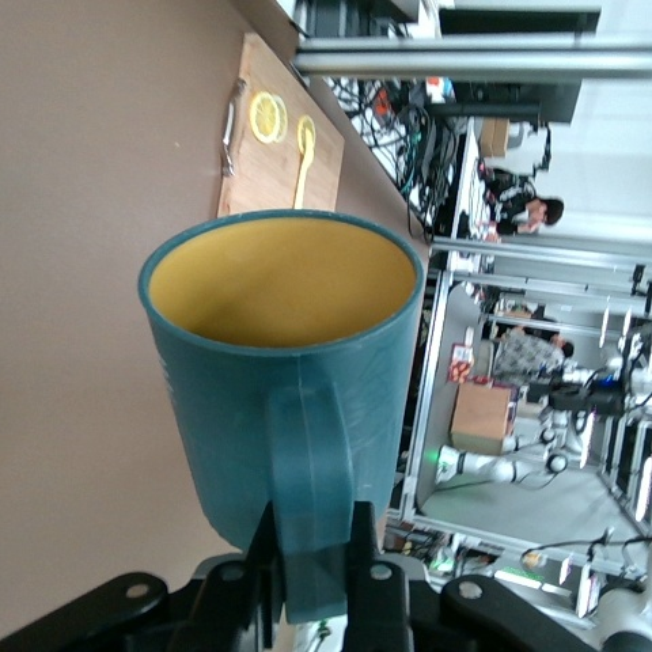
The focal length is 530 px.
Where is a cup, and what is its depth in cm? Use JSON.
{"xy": [283, 311], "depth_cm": 19.0}
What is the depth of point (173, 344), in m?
0.127
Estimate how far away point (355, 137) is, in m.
1.020
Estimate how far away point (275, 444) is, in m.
0.115
